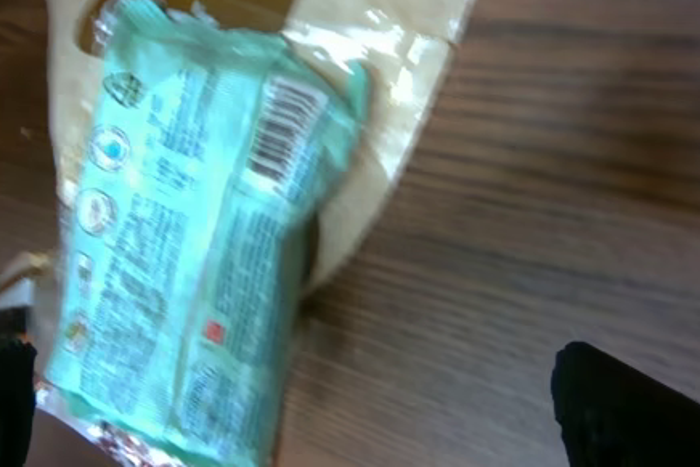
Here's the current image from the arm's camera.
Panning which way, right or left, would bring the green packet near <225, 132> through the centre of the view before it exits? Left
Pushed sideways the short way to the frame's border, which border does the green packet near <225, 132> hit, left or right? Left
